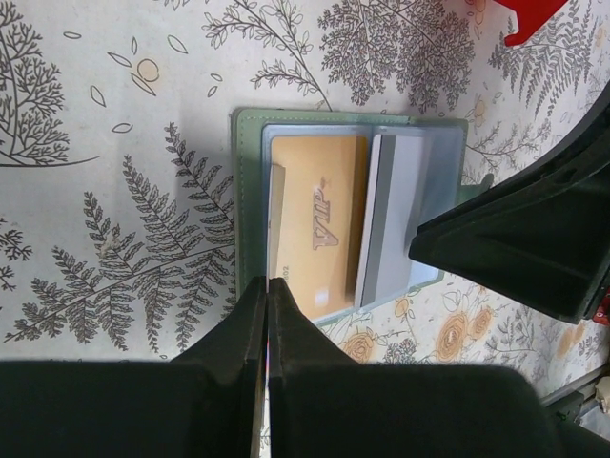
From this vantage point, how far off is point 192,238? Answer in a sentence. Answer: That's 15.9 centimetres.
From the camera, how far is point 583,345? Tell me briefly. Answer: Estimated at 53.8 centimetres.
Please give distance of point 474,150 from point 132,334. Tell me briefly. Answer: ~23.2 centimetres
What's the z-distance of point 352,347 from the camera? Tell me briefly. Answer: Roughly 24.0 centimetres from the viewpoint.
